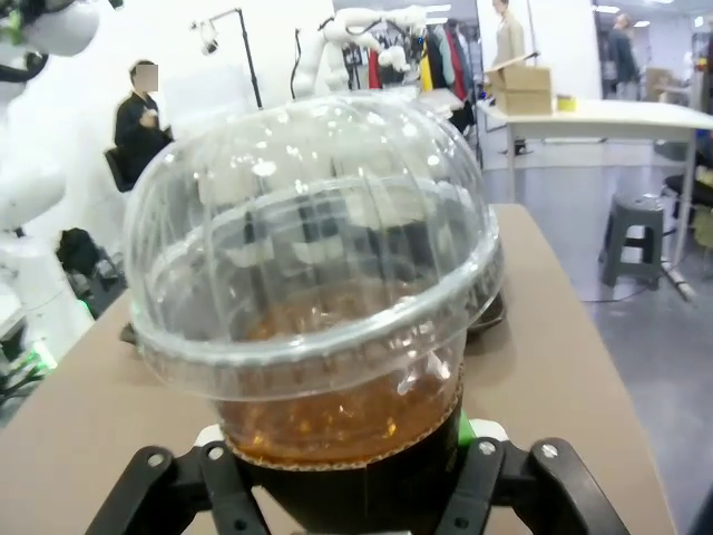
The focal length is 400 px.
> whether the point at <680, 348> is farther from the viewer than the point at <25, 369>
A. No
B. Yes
B.
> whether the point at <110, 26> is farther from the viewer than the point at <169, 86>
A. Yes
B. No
A.
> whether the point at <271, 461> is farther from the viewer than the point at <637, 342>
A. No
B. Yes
A.
